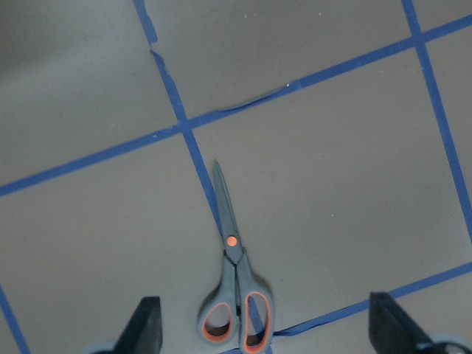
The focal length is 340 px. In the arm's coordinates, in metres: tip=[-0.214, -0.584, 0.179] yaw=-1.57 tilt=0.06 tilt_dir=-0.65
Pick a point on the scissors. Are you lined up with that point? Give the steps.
Scissors: pixel (238, 289)
Spot straight below the gripper: (245, 224)
Offset right in the image ≈ -0.008 m
Offset up in the image ≈ -0.066 m
Image right, in the arm's axes = (cos(yaw), sin(yaw)) = (cos(-1.57), sin(-1.57)) = (0.001, -1.000)
Image up, in the arm's axes = (-sin(yaw), cos(yaw)) = (1.000, 0.001)
Move = offset right * image right + offset up * image up = -0.008 * (0.001, -1.000) + (-0.066) * (1.000, 0.001) = (-0.066, 0.008) m
Target = tip + move = (-0.214, -0.584) + (-0.066, 0.008) = (-0.280, -0.576) m
Distance to move = sqrt((-0.066)^2 + 0.008^2) = 0.066 m
Lined up (within 0.02 m)? 0.066 >= 0.02, so no
